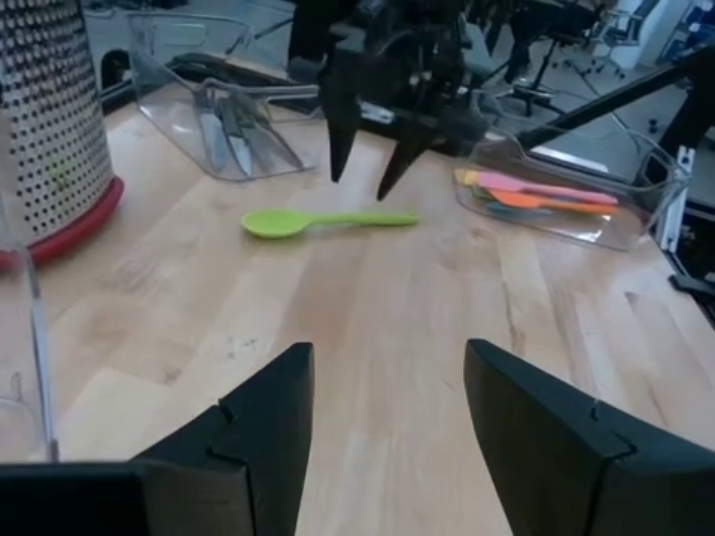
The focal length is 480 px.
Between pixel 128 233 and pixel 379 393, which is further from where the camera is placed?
pixel 128 233

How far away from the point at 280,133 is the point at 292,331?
0.375m

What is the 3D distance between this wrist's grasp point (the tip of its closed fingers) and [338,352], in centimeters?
25.3

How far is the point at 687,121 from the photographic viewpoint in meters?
0.670

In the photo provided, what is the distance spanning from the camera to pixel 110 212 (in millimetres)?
407

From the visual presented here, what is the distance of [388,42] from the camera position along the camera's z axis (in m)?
0.359

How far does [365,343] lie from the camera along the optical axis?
1.223 ft

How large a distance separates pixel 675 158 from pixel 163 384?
71.4cm

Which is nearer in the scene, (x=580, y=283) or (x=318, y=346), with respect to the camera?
(x=318, y=346)

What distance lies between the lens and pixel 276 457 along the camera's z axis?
0.071m

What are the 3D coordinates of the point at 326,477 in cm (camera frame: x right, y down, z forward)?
(-1.8, 12.1, 27.6)

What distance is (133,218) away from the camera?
428 mm

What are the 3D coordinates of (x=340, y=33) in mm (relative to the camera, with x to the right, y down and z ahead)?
(-37, -495, 1017)

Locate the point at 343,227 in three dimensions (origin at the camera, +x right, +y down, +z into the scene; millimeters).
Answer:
(-15, -43, 503)

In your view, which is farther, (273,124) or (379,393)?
(273,124)

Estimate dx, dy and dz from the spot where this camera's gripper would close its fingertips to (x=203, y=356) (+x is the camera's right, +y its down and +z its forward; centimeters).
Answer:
(-11.1, 4.0, 21.4)

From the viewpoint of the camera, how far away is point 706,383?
0.435 m

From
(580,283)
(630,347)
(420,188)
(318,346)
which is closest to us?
(318,346)

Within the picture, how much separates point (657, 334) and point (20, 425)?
1.734 ft

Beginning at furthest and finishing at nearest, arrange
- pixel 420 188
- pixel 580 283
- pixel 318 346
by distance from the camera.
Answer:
pixel 420 188 → pixel 580 283 → pixel 318 346

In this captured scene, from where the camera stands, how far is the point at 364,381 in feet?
1.116

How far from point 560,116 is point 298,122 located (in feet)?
1.245

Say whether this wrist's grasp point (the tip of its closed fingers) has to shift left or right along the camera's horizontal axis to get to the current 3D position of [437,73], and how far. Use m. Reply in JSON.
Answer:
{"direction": "right", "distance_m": 0.058}

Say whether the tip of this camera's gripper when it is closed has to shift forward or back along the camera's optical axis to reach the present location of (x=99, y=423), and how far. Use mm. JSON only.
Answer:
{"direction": "forward", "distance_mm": 158}

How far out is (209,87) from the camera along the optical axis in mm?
686

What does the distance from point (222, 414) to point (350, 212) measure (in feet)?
1.527

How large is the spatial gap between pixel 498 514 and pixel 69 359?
10.98 inches
